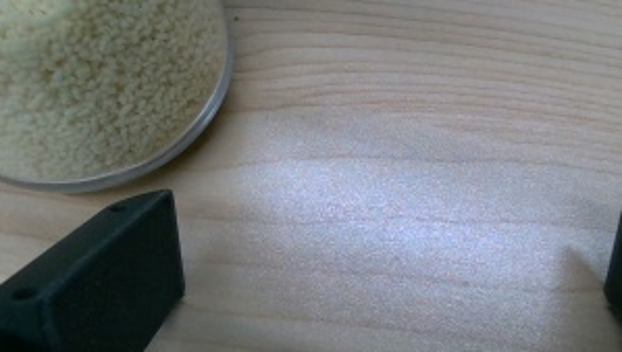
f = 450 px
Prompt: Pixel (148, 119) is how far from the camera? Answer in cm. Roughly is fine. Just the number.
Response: 7

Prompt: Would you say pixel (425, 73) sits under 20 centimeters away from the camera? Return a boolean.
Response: True

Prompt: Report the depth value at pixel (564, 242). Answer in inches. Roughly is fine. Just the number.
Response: 3

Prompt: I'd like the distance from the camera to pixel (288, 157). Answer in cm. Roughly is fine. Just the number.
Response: 9

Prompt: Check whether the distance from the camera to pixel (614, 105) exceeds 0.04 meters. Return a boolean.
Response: True

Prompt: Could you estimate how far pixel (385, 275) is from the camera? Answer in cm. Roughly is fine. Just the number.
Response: 7

